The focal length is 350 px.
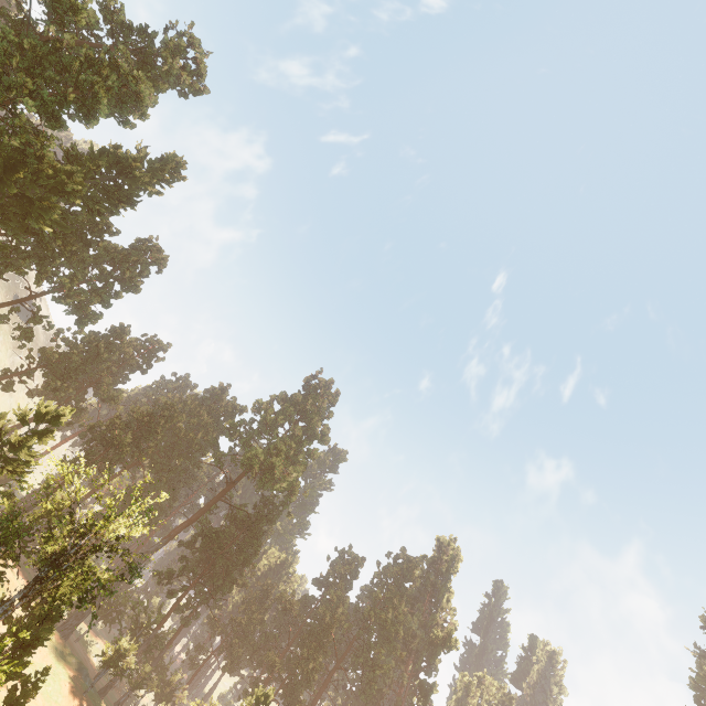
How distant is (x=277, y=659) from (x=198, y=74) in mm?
85146

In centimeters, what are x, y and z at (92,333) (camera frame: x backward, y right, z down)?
(-5050, -3732, -276)

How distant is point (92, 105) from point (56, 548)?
3623 centimetres

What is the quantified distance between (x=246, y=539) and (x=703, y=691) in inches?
3493

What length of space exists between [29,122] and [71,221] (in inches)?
426

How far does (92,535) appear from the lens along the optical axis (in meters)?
24.3

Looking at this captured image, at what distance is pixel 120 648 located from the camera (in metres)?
39.2

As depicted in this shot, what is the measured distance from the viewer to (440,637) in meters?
66.9

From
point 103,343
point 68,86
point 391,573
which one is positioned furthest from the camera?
point 391,573

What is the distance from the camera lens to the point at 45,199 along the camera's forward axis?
3156 cm

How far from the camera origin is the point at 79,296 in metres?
40.7

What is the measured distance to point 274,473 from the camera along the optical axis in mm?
59969

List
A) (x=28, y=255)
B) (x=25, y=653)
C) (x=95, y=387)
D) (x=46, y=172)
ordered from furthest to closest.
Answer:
(x=95, y=387) > (x=28, y=255) > (x=46, y=172) > (x=25, y=653)

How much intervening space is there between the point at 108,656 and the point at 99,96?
182 ft

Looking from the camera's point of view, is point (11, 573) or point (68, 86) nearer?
point (68, 86)

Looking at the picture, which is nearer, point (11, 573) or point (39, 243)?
point (39, 243)

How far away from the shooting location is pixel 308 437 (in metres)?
70.9

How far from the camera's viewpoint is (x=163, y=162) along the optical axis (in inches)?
1622

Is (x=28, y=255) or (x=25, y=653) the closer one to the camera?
(x=25, y=653)

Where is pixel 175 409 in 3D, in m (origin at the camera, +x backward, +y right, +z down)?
(-55.53, -27.85, 8.94)

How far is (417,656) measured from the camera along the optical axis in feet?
223

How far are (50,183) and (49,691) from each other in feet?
158

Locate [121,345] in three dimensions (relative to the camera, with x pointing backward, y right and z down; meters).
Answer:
(-52.31, -34.25, -1.06)
